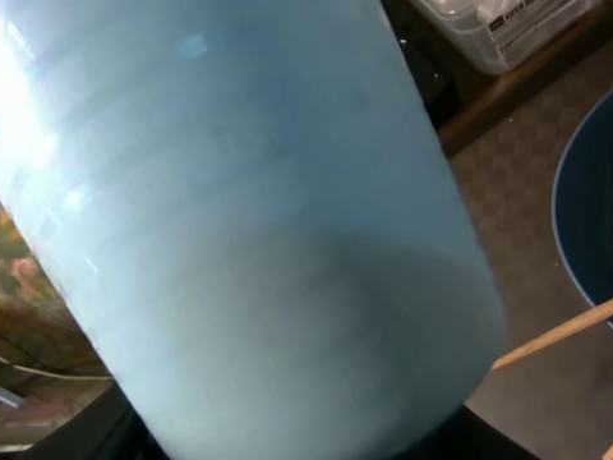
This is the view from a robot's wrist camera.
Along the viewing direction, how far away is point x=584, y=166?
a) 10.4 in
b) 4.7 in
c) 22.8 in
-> a) 10.4 in
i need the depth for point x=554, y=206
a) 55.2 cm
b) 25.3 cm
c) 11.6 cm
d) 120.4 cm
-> b) 25.3 cm
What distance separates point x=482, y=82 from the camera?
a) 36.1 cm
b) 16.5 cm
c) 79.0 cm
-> a) 36.1 cm
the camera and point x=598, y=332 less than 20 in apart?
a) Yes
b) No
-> a) Yes
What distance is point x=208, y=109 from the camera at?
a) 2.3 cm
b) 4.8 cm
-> b) 4.8 cm
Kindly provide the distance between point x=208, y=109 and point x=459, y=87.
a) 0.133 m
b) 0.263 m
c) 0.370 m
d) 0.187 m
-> c) 0.370 m
